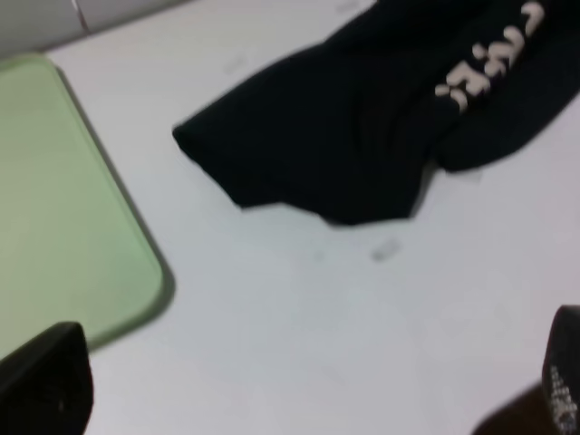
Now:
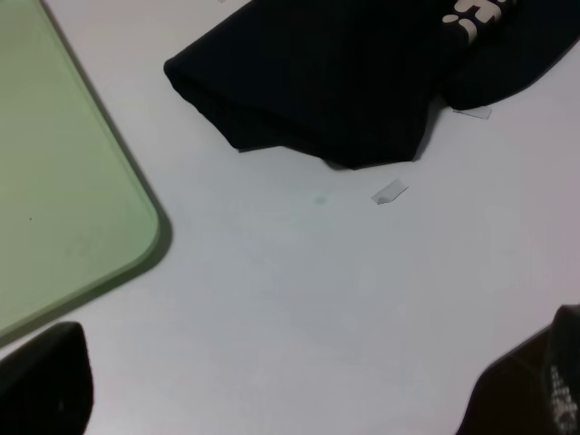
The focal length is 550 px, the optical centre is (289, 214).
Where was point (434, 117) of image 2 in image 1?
[428, 180]
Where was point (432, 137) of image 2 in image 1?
[426, 198]
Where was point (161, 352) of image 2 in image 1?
[160, 404]
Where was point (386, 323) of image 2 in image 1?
[382, 378]
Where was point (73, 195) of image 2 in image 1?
[81, 249]
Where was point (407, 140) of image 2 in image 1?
[402, 200]
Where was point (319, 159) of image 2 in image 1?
[318, 217]
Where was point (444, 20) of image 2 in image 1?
[437, 92]
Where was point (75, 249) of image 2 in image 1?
[80, 301]
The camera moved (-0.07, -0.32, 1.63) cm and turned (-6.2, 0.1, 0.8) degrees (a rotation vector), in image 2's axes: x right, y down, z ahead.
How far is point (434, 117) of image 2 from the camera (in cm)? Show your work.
Same point in image 1: (428, 180)
Lens distortion: small
With the camera's turn undone = (428, 180) rotated by (6.2, -0.1, -0.8) degrees = (428, 118)
Disparity in x = 428 - 434 = -6 px, too small to triangulate
Estimated depth: about 44.7 cm
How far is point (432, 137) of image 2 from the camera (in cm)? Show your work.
Same point in image 1: (426, 198)
Lens distortion: small
With the camera's turn undone = (426, 198) rotated by (6.2, -0.1, -0.8) degrees = (426, 136)
Disparity in x = 426 - 432 = -6 px, too small to triangulate
Estimated depth: about 43.6 cm
